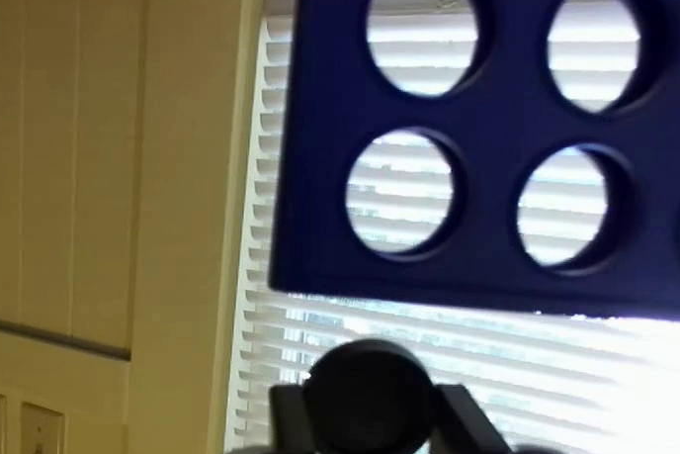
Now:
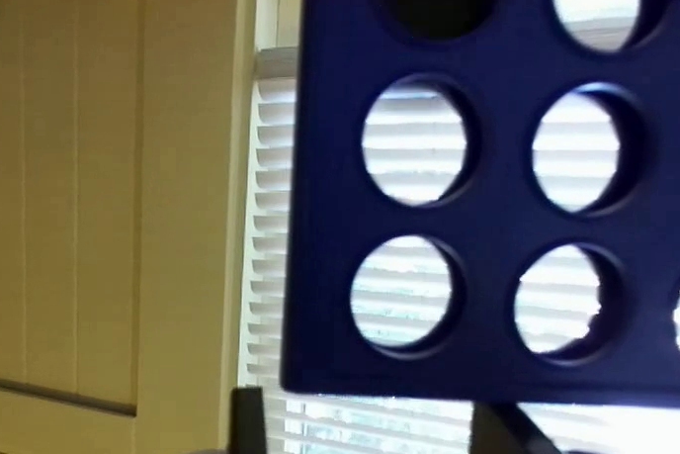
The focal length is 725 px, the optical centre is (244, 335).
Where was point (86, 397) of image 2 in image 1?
[80, 339]
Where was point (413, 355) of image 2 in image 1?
[410, 258]
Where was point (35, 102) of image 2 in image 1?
[35, 34]
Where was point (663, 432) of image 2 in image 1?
[658, 392]
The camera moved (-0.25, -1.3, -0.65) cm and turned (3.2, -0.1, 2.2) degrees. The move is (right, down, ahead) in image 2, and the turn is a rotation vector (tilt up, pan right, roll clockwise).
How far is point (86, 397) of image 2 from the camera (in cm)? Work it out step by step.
In image 1: (80, 339)
Lens distortion: small
Without the rotation = (80, 339) rotated by (-3.2, 0.1, -2.2) degrees = (82, 386)
Disparity in y = 386 - 397 = -11 px
Pixels from centre = 386 - 335 = 51 px
Depth = (focal length * move down - pixels from centre * move ahead) / disparity = (725 * (-1.3) - 51 * (-0.65)) / (-11) = (-942.5 - (-33.15)) / (-11) = -909.35 / (-11) = 82.7 cm
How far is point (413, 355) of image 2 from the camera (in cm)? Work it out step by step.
In image 1: (410, 258)
Lens distortion: small
Without the rotation = (410, 258) rotated by (-3.2, 0.1, -2.2) degrees = (408, 292)
Disparity in y = 292 - 355 = -63 px
Pixels from centre = 292 - 335 = -43 px
Depth = (focal length * move down - pixels from centre * move ahead) / disparity = (725 * (-1.3) - (-43) * (-0.65)) / (-63) = (-942.5 - 27.95) / (-63) = -970.45 / (-63) = 15.4 cm
